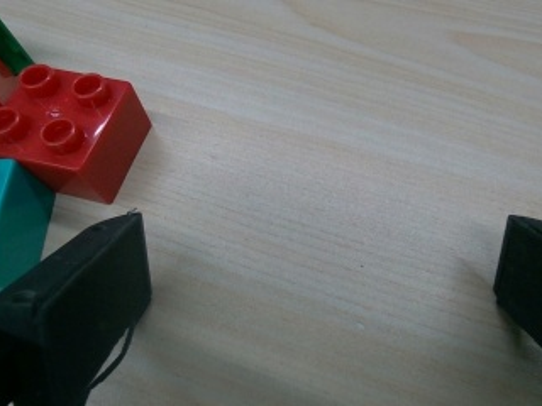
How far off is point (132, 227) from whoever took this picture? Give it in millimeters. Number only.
77
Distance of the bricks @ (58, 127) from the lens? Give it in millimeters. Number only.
98
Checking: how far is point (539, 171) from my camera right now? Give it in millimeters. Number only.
112
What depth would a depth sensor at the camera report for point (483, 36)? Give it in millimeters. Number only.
140
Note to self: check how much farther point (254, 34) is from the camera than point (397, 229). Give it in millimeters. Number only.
40
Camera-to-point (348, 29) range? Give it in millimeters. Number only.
144
